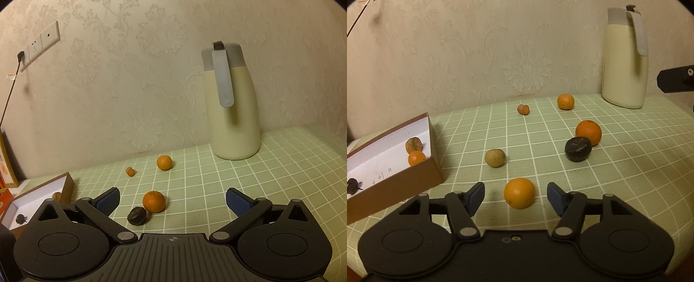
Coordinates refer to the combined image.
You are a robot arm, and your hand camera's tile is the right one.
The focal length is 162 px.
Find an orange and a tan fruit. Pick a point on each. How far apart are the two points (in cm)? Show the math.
Orange: pixel (519, 192), depth ≈ 15.5 cm
Tan fruit: pixel (495, 157), depth ≈ 21.2 cm
Difference across the image ≈ 4.4 cm
Depth difference = 21.2 - 15.5 = 5.7 cm
Distance = √(difference across the image² + depth difference²) = √(4.4² + 5.7²) = 7.2 cm
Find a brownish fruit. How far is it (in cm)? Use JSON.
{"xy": [413, 144], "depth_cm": 25.8}
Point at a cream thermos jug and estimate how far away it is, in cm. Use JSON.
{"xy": [625, 58], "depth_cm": 26.8}
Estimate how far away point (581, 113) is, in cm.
32.9
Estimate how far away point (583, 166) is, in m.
0.204
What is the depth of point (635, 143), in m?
0.226
